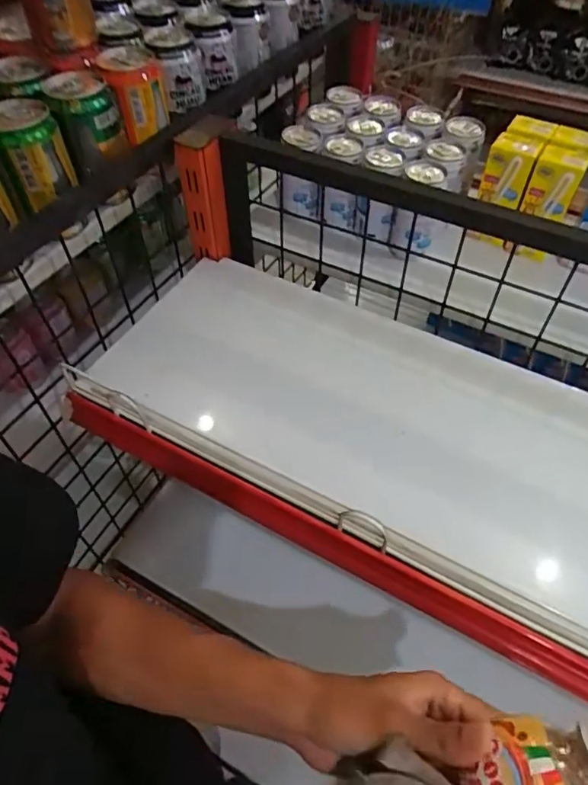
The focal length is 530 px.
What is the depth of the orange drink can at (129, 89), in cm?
55.2
